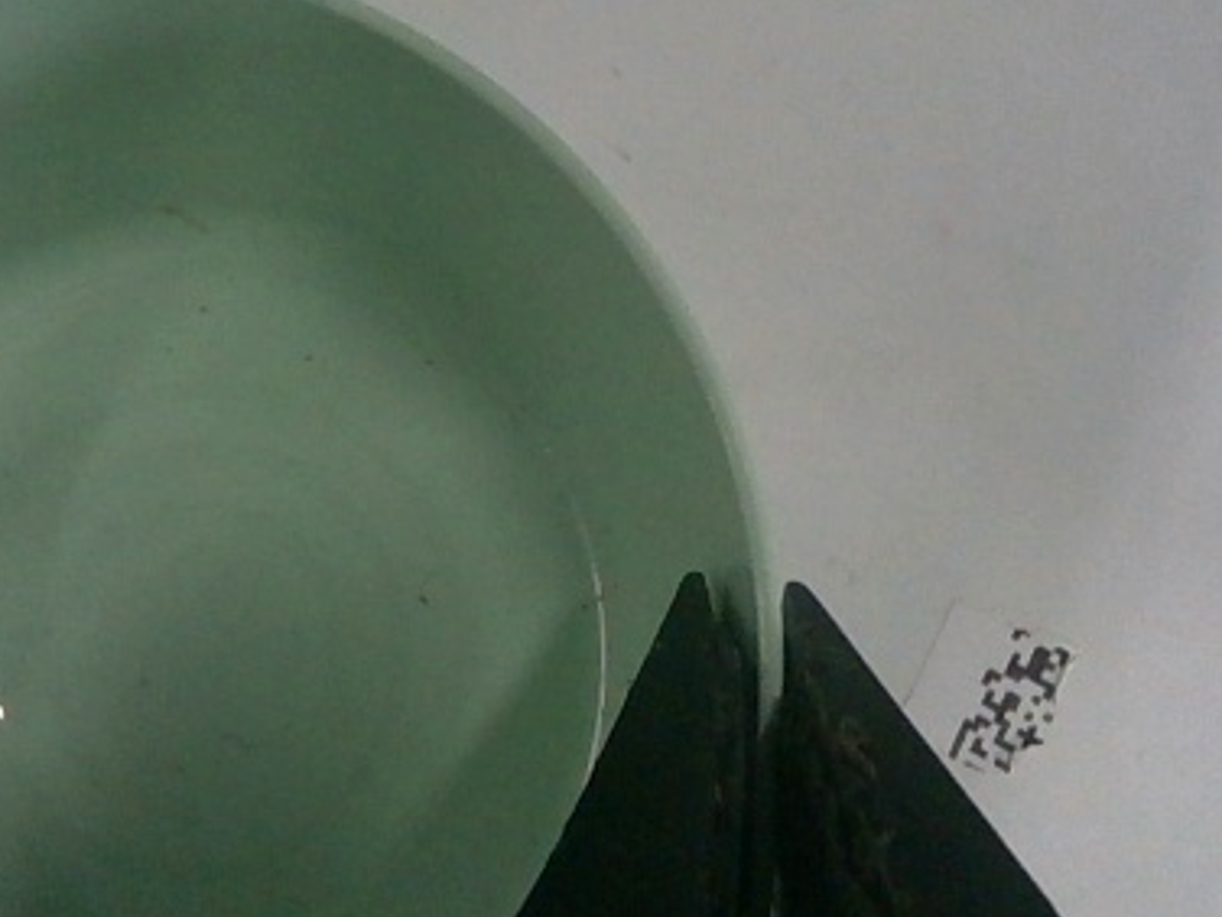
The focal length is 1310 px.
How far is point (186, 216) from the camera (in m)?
0.13
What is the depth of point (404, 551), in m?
0.13
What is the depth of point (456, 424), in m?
0.14
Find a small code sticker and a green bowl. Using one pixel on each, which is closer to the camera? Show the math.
Small code sticker: at (1015, 704), depth ≈ 16.5 cm
Green bowl: at (118, 557), depth ≈ 13.5 cm
Compare the depths: 13.5 < 16.5
Answer: green bowl
